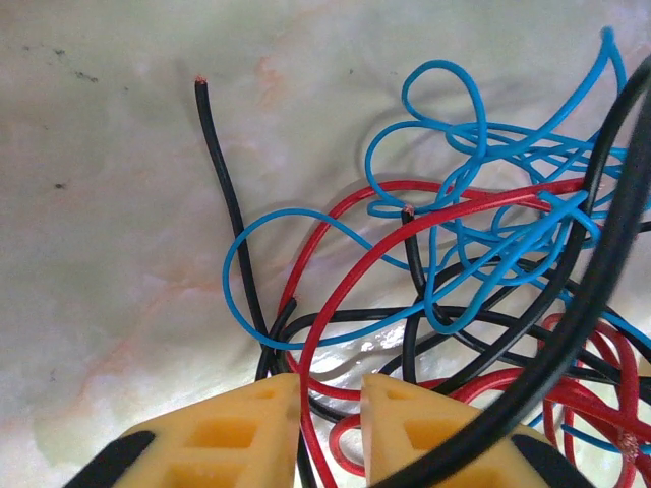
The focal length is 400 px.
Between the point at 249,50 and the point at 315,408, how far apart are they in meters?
0.114

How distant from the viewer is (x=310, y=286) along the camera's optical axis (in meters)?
0.129

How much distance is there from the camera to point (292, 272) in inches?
4.95

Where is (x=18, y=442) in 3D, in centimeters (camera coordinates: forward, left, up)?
(11.0, 8.5, -5.5)

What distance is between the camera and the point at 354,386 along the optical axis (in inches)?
5.38

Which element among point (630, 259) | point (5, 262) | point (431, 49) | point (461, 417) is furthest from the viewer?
point (630, 259)

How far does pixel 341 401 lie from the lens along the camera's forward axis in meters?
0.135

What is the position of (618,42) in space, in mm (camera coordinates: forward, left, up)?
(154, -114, 78)

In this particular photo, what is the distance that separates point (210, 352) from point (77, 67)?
0.088 meters

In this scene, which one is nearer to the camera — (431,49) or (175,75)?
(175,75)

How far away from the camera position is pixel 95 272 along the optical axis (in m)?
0.111

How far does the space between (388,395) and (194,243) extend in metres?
0.071

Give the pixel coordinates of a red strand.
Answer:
(356, 271)

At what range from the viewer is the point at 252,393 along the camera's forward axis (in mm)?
79

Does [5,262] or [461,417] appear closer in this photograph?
[461,417]

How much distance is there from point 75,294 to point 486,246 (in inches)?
5.19

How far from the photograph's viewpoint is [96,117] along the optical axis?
108 millimetres

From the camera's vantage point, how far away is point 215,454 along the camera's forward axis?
59 mm

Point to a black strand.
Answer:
(221, 171)
